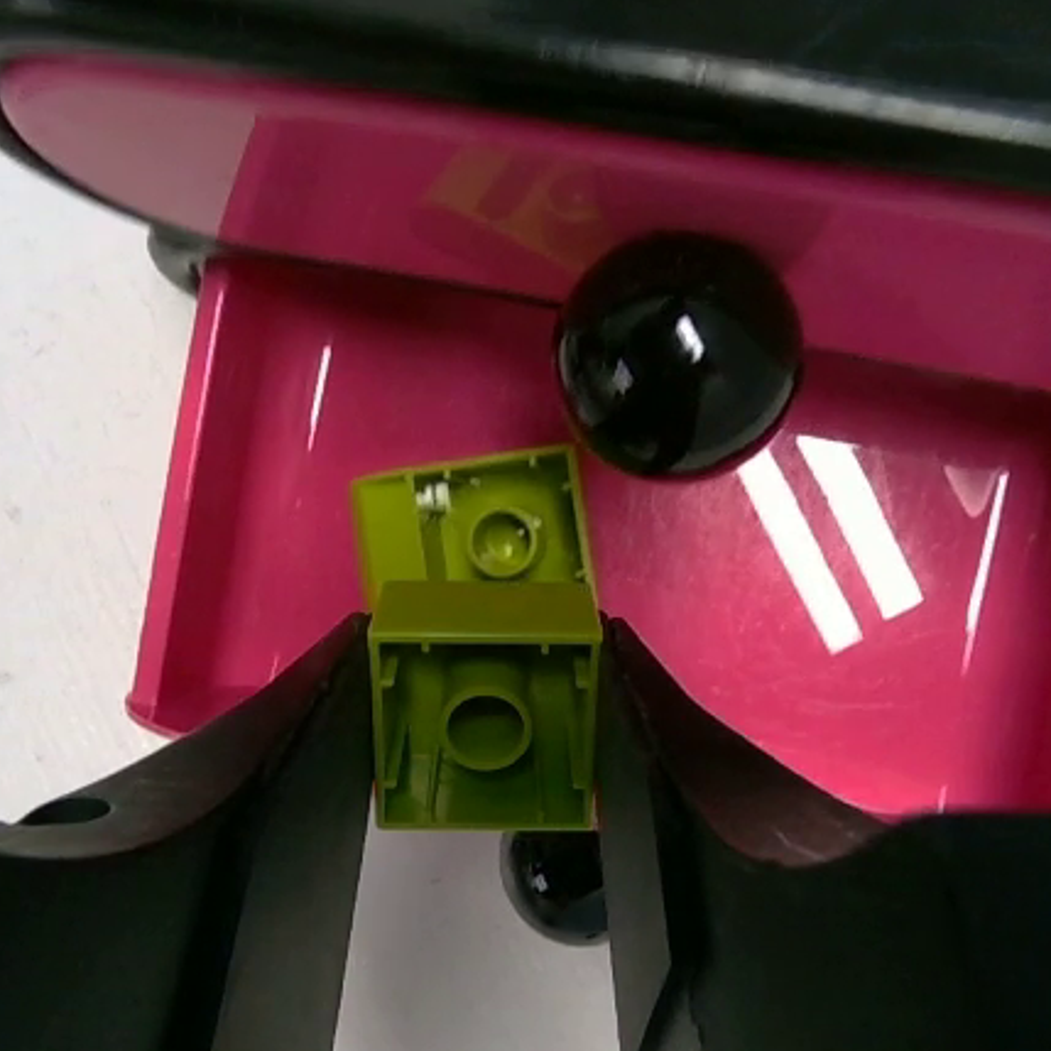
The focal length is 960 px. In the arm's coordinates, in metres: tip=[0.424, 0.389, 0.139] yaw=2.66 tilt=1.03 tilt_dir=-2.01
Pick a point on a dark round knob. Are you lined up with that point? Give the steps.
Dark round knob: at (679, 334)
Where the gripper would land if lowered straight down: (489, 640)
Gap right in the picture ≈ 0.026 m
Gap up in the picture ≈ 0.033 m
Picture right, in the arm's axes = (cos(yaw), sin(yaw)) = (cos(2.66), sin(2.66)) = (-0.886, 0.463)
Picture up, in the arm's axes = (-sin(yaw), cos(yaw)) = (-0.463, -0.886)
Move = gap right × picture right + gap up × picture up = 0.026 × (-0.886, 0.463) + 0.033 × (-0.463, -0.886) = (-0.038, -0.017) m
New position = tip + move = (0.424, 0.389) + (-0.038, -0.017) = (0.386, 0.372) m
Distance to move = √((-0.038)² + (-0.017)²) = 0.042 m
Lined up (within 0.02 m)? 0.042 ≥ 0.02, so no
